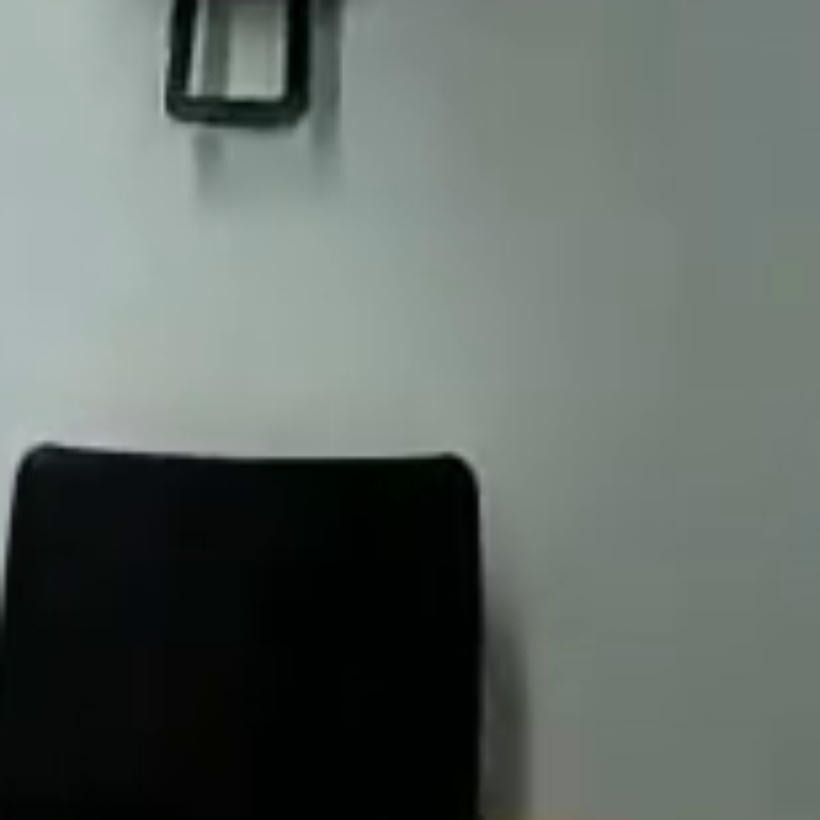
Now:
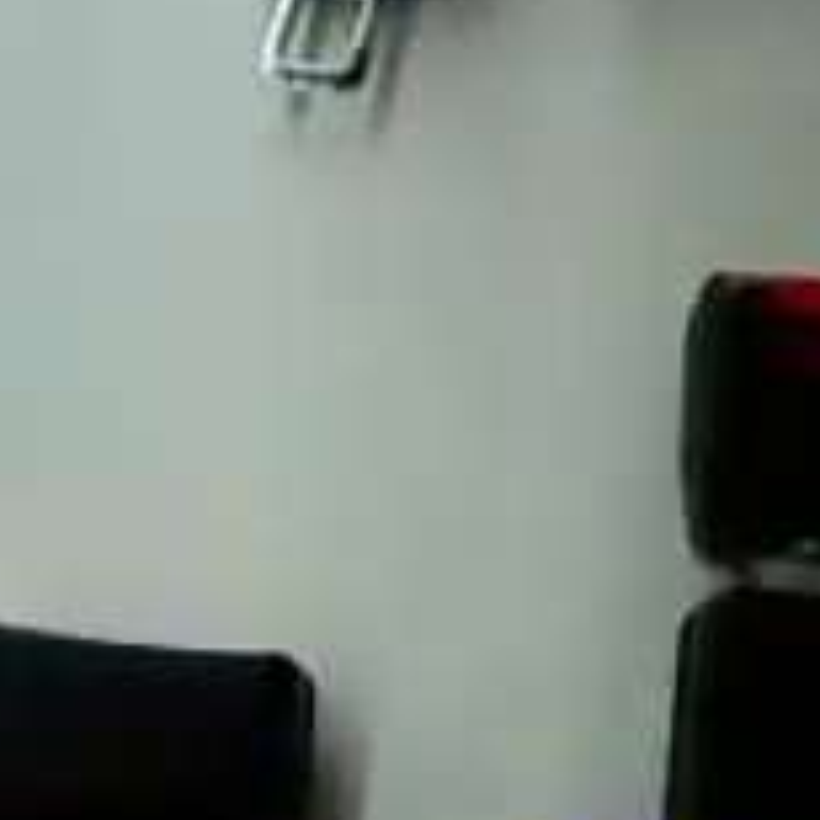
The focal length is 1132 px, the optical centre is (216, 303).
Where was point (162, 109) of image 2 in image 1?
out of view
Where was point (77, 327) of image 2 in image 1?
out of view
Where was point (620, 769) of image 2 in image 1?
hidden
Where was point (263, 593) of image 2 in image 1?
out of view
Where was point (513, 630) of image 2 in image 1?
out of view
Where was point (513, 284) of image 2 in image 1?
out of view
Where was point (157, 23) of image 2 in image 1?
out of view
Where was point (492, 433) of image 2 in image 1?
out of view
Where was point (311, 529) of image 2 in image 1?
out of view
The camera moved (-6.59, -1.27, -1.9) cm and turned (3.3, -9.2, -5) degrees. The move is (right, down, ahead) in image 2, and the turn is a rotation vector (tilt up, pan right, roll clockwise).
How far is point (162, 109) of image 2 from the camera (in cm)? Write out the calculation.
Match in image 1: out of view, so can't triangulate
Estimated depth ≈ 24.0 cm
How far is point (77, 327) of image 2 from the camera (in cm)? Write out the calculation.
Match in image 1: out of view, so can't triangulate
Estimated depth ≈ 21.5 cm
